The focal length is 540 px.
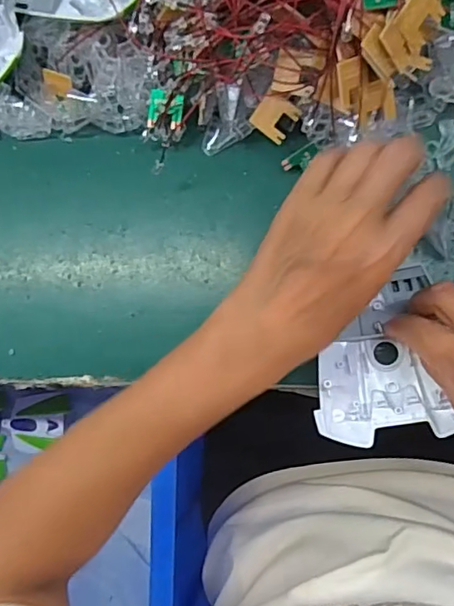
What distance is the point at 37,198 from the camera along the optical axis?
16.17 inches

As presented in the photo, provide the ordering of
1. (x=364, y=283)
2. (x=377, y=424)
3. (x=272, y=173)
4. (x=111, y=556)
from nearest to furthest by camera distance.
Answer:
(x=364, y=283), (x=377, y=424), (x=272, y=173), (x=111, y=556)

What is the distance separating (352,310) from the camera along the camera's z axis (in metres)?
0.28

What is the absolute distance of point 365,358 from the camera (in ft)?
1.17

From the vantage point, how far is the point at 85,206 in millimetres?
403

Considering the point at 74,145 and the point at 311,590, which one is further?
the point at 74,145

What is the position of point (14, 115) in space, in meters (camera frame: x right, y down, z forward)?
(-0.157, -0.137, 0.403)

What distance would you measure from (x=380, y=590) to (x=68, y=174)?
1.209 feet

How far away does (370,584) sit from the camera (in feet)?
1.17

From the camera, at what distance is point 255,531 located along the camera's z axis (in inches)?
17.55

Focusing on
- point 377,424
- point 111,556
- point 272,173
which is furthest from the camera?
point 111,556

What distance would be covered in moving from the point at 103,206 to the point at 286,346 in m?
0.19

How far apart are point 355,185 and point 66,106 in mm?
234

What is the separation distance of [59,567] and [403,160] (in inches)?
11.64

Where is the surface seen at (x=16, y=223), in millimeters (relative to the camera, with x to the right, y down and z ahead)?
(-161, -60, 413)

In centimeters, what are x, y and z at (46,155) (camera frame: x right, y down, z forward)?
(-13.7, -11.1, 41.2)

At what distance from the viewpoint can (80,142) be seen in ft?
1.33

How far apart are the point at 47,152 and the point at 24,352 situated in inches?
6.00

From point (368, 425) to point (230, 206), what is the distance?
17.7 centimetres

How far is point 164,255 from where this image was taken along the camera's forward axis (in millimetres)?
390

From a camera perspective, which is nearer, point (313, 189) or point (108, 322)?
point (313, 189)

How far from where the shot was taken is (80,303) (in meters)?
0.40

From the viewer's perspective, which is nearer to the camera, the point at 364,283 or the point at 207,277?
the point at 364,283
